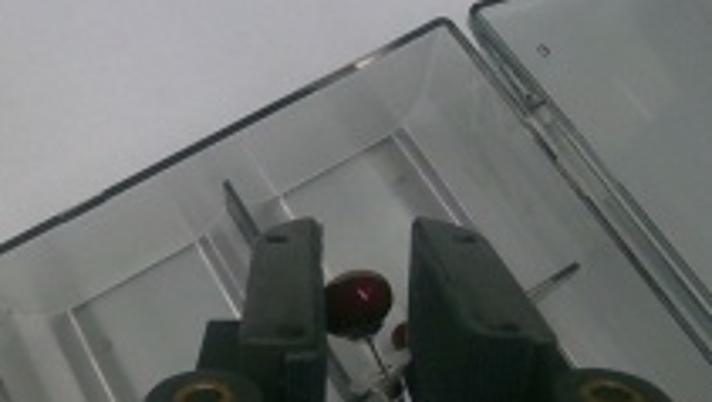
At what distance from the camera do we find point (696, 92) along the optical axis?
0.731ft

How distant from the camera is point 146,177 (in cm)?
15.1

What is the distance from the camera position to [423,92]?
200 millimetres

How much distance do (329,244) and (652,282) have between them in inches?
3.14

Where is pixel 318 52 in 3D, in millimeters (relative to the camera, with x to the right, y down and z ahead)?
(-12, -44, 221)

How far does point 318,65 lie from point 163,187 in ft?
0.26

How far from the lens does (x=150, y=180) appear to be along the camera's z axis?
0.497 feet

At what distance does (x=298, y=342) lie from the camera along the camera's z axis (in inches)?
2.72

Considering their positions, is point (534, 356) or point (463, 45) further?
point (463, 45)

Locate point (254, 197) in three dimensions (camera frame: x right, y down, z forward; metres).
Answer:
(-0.027, -0.001, 0.192)

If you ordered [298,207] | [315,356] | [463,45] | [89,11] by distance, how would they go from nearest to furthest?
[315,356], [463,45], [298,207], [89,11]

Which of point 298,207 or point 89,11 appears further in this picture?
point 89,11

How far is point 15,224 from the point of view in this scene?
192mm

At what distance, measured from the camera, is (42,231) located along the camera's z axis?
14.4cm

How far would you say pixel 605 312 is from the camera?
7.34 inches

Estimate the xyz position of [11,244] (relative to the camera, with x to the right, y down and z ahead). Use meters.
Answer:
(-0.070, 0.009, 0.143)

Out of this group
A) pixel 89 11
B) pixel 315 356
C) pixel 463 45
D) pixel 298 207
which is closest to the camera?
pixel 315 356

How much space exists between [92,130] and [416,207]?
3.72 inches

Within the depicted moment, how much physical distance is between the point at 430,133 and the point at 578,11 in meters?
0.07

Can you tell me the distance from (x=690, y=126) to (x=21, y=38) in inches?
7.77

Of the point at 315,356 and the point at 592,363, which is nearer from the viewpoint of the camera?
the point at 315,356

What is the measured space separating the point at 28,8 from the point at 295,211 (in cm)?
10.7

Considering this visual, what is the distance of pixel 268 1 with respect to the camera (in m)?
0.23
